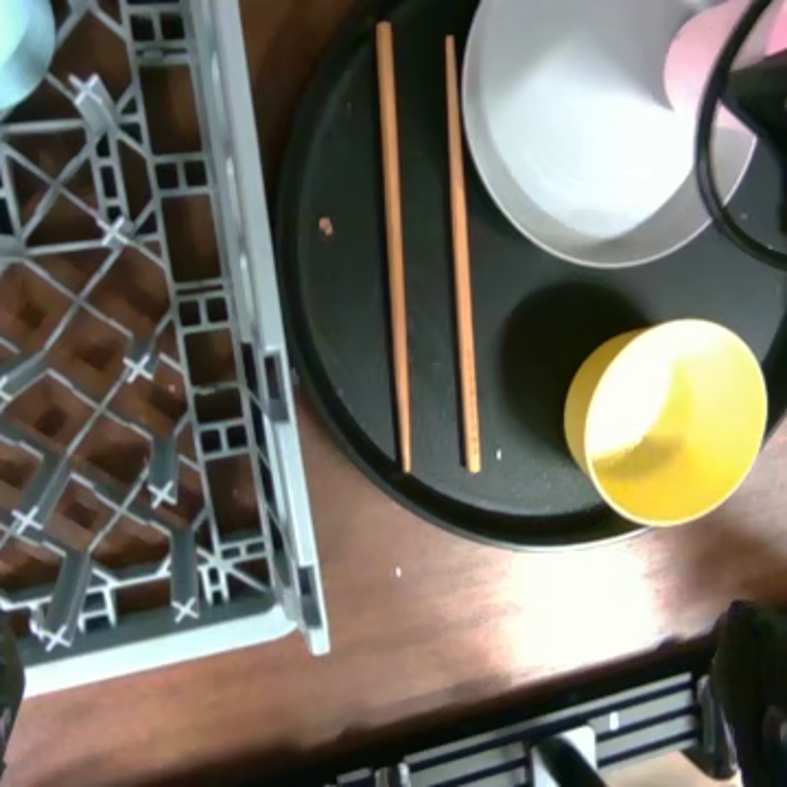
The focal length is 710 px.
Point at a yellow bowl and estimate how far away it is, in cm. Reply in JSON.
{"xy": [665, 401], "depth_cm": 45.1}
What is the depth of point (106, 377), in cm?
36.3
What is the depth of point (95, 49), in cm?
33.0
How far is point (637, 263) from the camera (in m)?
0.415
